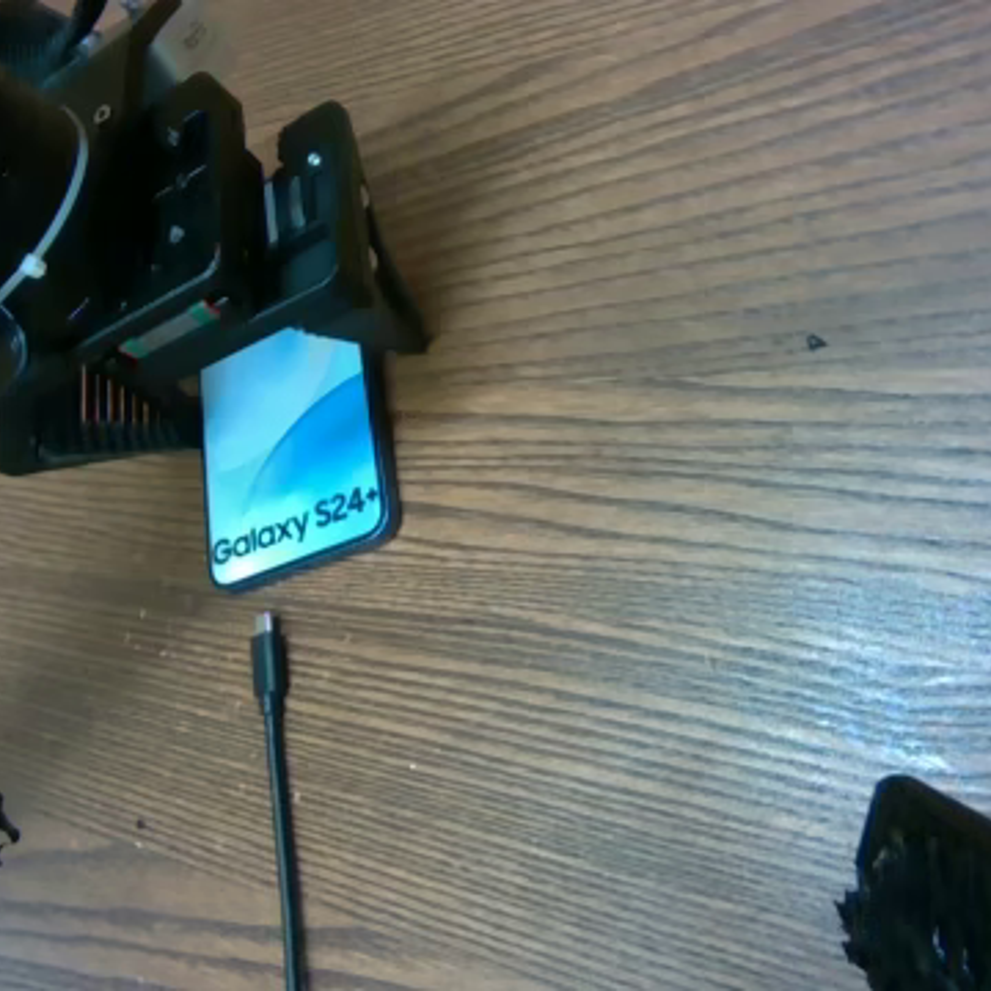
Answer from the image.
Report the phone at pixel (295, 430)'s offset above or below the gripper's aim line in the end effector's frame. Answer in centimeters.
Down by 3.7 centimeters
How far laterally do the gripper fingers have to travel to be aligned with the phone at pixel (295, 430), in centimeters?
Left by 4.8 centimeters
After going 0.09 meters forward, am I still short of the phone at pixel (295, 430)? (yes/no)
Yes
